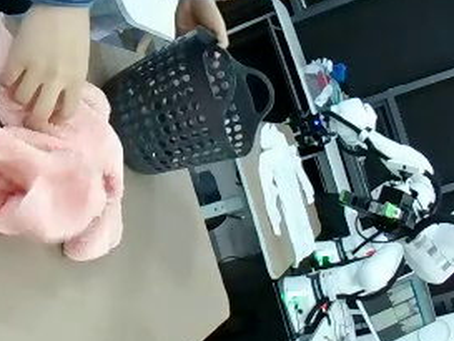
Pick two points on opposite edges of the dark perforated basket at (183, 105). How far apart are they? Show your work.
Real span ≈ 20.6 cm
Opposite edges: (169, 44), (212, 161)
Span in the image = √((212 − 169)² + (161 − 44)²) = 125 px
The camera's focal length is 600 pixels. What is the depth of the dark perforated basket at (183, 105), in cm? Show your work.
Depth = focal length × real span ÷ span in the image = 600 × 20.6 ÷ 125 = 98.9 cm
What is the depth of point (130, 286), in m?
0.938
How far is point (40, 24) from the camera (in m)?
0.618
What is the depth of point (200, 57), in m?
0.915
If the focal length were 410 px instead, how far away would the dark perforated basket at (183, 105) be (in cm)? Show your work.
Depth = focal length × real span ÷ span in the image = 410 × 20.6 ÷ 125 = 67.6 cm
